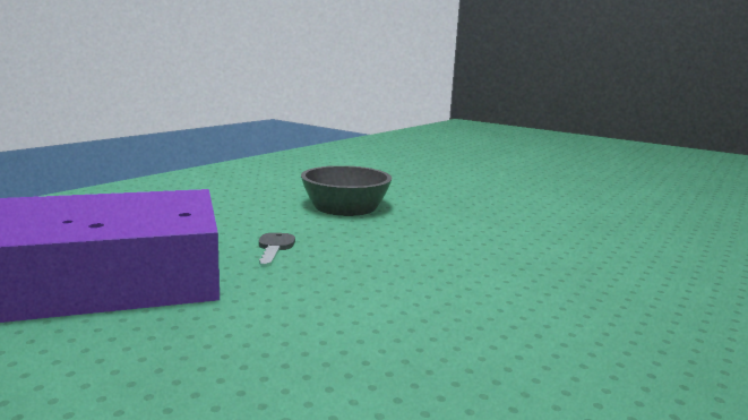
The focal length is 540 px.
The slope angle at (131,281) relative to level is 90 degrees.
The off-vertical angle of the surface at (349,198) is 23 degrees.
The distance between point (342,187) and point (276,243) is 81 mm.
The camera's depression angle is 17 degrees.
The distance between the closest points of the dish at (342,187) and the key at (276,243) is 57 mm.
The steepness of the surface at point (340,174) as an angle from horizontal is 70 degrees.
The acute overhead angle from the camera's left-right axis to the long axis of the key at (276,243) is 88 degrees.
